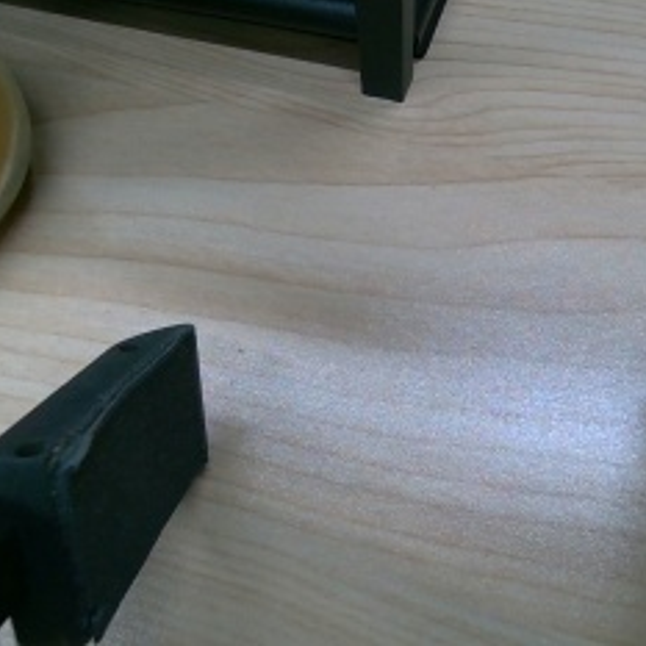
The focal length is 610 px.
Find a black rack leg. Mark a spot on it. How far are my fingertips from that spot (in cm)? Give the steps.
Where the fingertips would meet: pixel (448, 348), depth ≈ 11.2 cm
Black rack leg: pixel (389, 42), depth ≈ 16.0 cm
Ahead = object depth - fingertip depth = 16.0 - 11.2 = 4.8 cm
Right of the fingertips ≈ -1.2 cm
Down from the fingertips ≈ -7.8 cm
Straight-line distance = √(ahead² + right² + down²) = √(4.8² + (-1.2)² + (-7.8)²) = 9.2 cm
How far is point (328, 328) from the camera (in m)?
0.15
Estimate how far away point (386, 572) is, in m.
0.12
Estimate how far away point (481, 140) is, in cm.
17.0
